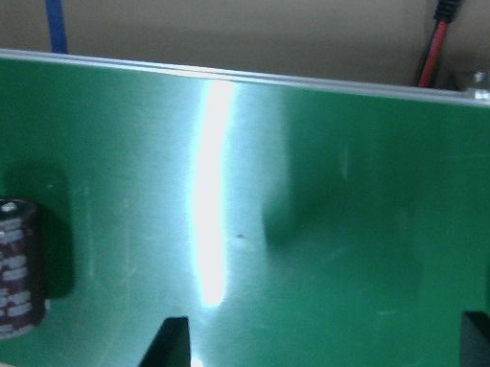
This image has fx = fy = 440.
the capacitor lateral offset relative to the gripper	12.3 centimeters left
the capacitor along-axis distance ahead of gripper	1.8 centimeters
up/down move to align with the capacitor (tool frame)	0.5 centimeters up
